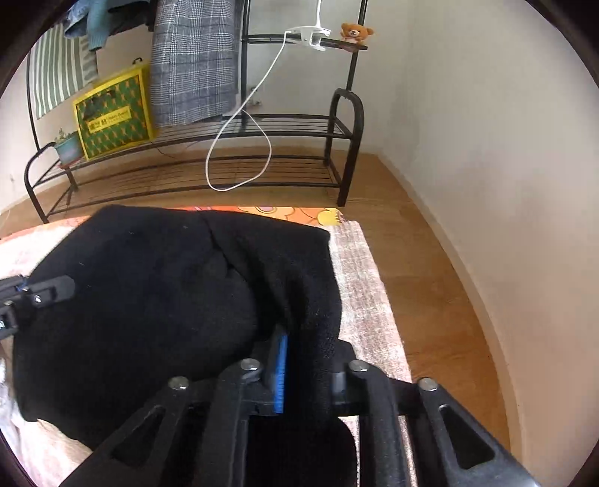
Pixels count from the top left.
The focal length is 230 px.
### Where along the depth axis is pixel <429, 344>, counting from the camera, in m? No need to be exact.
I'd estimate 0.52 metres.

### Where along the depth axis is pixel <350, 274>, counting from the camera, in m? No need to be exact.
I'd estimate 0.22 metres.

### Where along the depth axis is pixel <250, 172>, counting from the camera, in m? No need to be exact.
I'd estimate 0.87 metres.

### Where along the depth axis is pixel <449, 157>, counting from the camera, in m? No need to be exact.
I'd estimate 0.68 metres.

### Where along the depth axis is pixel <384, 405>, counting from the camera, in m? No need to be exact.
I'd estimate 0.05 metres.

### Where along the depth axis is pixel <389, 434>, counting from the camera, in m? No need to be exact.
I'd estimate 0.04 metres.

